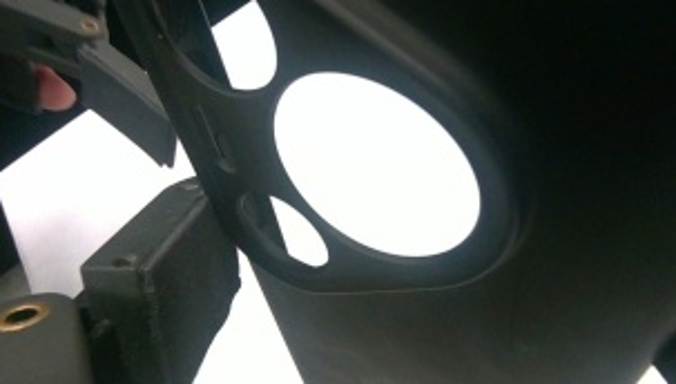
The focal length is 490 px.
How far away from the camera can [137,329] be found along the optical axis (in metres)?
0.071

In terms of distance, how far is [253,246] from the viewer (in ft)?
0.299

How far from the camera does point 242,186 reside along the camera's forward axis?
0.278 feet

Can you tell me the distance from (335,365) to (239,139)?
0.059 m

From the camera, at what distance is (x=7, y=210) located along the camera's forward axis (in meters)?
0.429

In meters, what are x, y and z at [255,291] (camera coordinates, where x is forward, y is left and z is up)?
(0.290, 0.048, -0.059)

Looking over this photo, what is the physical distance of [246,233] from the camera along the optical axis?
89mm

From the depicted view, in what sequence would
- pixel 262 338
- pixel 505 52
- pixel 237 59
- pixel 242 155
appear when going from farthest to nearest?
pixel 237 59 > pixel 262 338 > pixel 242 155 > pixel 505 52

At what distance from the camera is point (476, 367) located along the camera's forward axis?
0.086 m

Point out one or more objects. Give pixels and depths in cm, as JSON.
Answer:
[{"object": "case", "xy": [574, 280], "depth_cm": 6.4}]

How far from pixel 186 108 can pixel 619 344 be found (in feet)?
0.247

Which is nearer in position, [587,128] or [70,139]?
[587,128]

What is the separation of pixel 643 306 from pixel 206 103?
0.070 m

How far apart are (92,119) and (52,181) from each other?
0.245ft

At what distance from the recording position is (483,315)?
77mm

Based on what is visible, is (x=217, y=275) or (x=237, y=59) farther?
(x=237, y=59)

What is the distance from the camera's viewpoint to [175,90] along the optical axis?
7.6cm

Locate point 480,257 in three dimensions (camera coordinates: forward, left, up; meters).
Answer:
(0.068, -0.020, -0.009)
